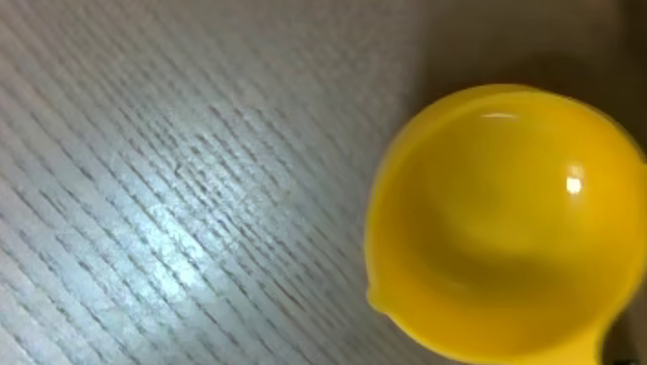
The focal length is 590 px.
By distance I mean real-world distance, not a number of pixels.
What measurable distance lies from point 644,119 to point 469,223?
0.175ft

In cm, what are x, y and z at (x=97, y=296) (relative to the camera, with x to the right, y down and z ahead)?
(-6.1, 3.2, 17.2)

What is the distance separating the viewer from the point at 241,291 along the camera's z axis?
0.548 feet

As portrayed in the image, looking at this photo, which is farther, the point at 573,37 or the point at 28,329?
the point at 28,329

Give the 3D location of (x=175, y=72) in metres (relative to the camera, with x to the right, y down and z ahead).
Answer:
(-0.037, -0.028, 0.159)

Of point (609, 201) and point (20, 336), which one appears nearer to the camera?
point (609, 201)

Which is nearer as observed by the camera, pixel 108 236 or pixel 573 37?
pixel 573 37

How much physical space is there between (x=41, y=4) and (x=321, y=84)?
0.237 ft

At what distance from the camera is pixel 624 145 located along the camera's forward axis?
117 mm

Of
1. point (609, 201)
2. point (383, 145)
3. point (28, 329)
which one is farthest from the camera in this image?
point (28, 329)

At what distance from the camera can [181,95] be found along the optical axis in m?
0.160

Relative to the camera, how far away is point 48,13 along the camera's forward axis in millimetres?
160

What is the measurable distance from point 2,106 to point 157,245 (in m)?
0.052

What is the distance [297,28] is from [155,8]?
3.6 centimetres

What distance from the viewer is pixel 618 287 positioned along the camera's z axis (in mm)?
130

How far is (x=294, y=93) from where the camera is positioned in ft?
0.511

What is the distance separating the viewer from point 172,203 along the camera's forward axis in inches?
6.50

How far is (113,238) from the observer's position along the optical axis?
16.9cm

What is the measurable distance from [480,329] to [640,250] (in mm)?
43

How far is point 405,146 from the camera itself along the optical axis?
12.7cm

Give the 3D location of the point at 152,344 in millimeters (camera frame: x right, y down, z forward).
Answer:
(-47, 45, 173)

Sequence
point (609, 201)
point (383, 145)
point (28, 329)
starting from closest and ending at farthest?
point (609, 201)
point (383, 145)
point (28, 329)

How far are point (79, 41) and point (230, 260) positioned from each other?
6.7cm
